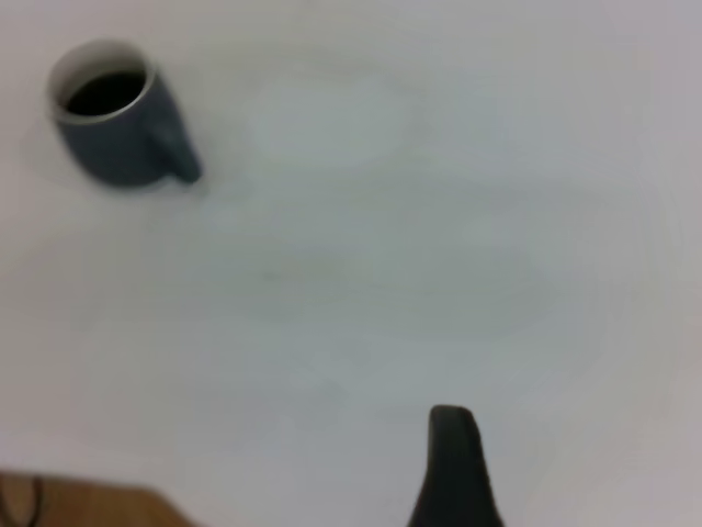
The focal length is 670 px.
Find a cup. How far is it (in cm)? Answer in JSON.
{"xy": [119, 136], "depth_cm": 49.5}
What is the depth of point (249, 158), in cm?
57.1
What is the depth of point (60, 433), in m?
0.470
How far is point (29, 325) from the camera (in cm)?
50.5
